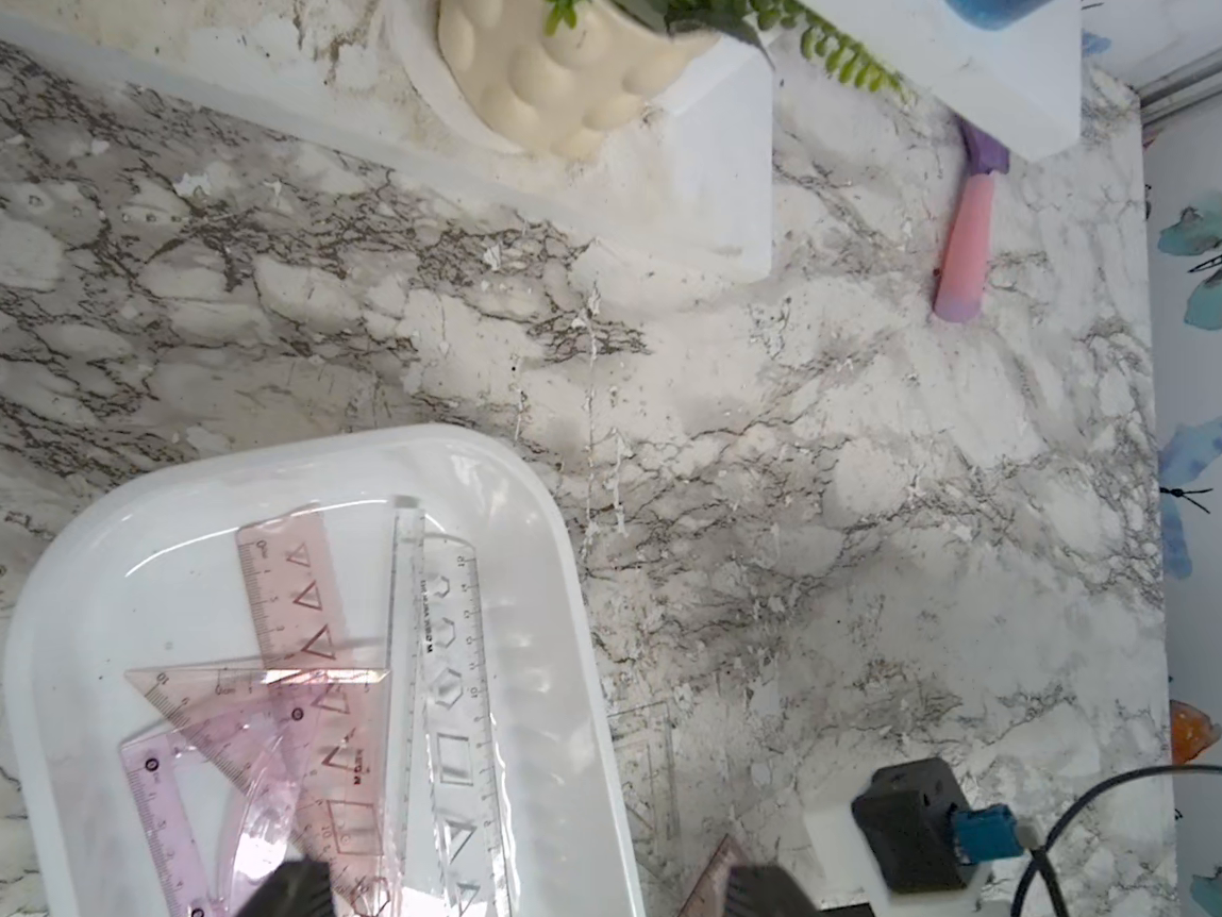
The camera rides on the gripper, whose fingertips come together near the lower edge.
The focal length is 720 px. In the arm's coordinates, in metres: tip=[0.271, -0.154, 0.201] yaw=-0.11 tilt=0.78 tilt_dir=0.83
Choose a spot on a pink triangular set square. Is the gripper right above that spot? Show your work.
Pink triangular set square: at (260, 715)
Spot straight below the gripper: (263, 707)
Error right in the picture ≈ -0.001 m
Error up in the picture ≈ -0.003 m
Picture right, in the arm's axes = (cos(yaw), sin(yaw)) = (cos(-0.11), sin(-0.11)) = (0.994, -0.110)
Picture up, in the arm's axes = (-sin(yaw), cos(yaw)) = (0.110, 0.994)
Move = error right × picture right + error up × picture up = -0.001 × (0.994, -0.110) + (-0.003) × (0.110, 0.994) = (-0.001, -0.003) m
Target = tip + move = (0.271, -0.154) + (-0.001, -0.003) = (0.270, -0.157) m
Length of the move = √((-0.001)² + (-0.003)²) = 0.003 m
Lined up (within 0.02 m)? 0.003 < 0.02, so yes
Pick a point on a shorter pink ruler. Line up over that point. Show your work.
Shorter pink ruler: at (160, 822)
Spot straight below the gripper: (263, 707)
Error right in the picture ≈ -0.031 m
Error up in the picture ≈ -0.034 m
Picture right, in the arm's axes = (cos(yaw), sin(yaw)) = (cos(-0.11), sin(-0.11)) = (0.994, -0.110)
Picture up, in the arm's axes = (-sin(yaw), cos(yaw)) = (0.110, 0.994)
Move = error right × picture right + error up × picture up = -0.031 × (0.994, -0.110) + (-0.034) × (0.110, 0.994) = (-0.035, -0.030) m
Target = tip + move = (0.271, -0.154) + (-0.035, -0.030) = (0.236, -0.184) m
Length of the move = √((-0.035)² + (-0.030)²) = 0.046 m
Already lined up (within 0.02 m)? 0.046 ≥ 0.02, so no
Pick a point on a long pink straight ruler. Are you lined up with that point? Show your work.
Long pink straight ruler: at (282, 593)
Spot straight below the gripper: (263, 707)
Error right in the picture ≈ 0.005 m
Error up in the picture ≈ 0.037 m
Picture right, in the arm's axes = (cos(yaw), sin(yaw)) = (cos(-0.11), sin(-0.11)) = (0.994, -0.110)
Picture up, in the arm's axes = (-sin(yaw), cos(yaw)) = (0.110, 0.994)
Move = error right × picture right + error up × picture up = 0.005 × (0.994, -0.110) + 0.037 × (0.110, 0.994) = (0.009, 0.036) m
Target = tip + move = (0.271, -0.154) + (0.009, 0.036) = (0.280, -0.118) m
Length of the move = √(0.009² + 0.036²) = 0.037 m
Lined up (within 0.02 m)? 0.037 ≥ 0.02, so no
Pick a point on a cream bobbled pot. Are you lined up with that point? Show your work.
Cream bobbled pot: at (545, 82)
Spot straight below the gripper: (263, 707)
Error right in the picture ≈ 0.078 m
Error up in the picture ≈ 0.213 m
Picture right, in the arm's axes = (cos(yaw), sin(yaw)) = (cos(-0.11), sin(-0.11)) = (0.994, -0.110)
Picture up, in the arm's axes = (-sin(yaw), cos(yaw)) = (0.110, 0.994)
Move = error right × picture right + error up × picture up = 0.078 × (0.994, -0.110) + 0.213 × (0.110, 0.994) = (0.101, 0.203) m
Target = tip + move = (0.271, -0.154) + (0.101, 0.203) = (0.372, 0.049) m
Length of the move = √(0.101² + 0.203²) = 0.227 m
Lined up (within 0.02 m)? 0.227 ≥ 0.02, so no
